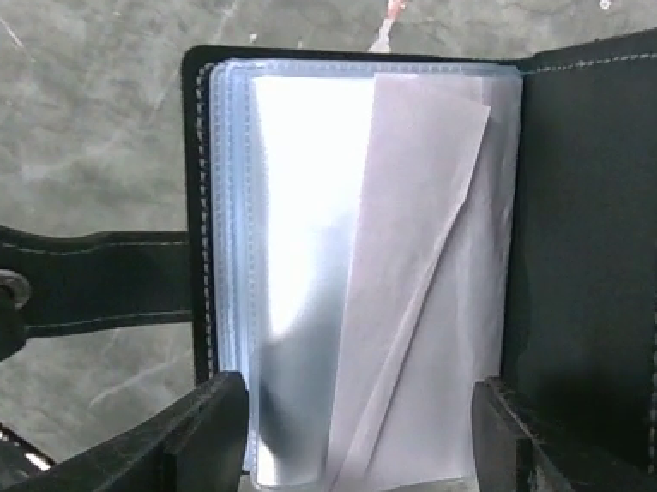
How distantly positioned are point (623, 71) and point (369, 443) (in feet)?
0.306

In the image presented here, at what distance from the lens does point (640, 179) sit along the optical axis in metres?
0.104

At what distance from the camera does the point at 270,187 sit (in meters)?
0.145

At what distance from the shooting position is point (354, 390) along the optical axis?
14.8 cm

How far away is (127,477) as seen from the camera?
0.088 metres

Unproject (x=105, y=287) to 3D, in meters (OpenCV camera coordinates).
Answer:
(-0.045, 0.009, 0.139)

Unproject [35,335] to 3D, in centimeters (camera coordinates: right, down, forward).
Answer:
(-5.5, 1.7, 13.1)

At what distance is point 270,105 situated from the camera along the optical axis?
14.2 centimetres

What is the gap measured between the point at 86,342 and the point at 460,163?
14.3 centimetres

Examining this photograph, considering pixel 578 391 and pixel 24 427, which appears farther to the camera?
pixel 24 427

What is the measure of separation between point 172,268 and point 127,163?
6.3 cm

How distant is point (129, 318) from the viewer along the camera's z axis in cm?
14.5

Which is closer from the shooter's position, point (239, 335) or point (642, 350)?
point (642, 350)

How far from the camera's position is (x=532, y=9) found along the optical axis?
0.154m

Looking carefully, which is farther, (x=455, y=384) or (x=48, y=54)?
(x=48, y=54)

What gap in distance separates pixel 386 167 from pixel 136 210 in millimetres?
95

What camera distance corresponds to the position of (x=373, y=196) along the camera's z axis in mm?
139
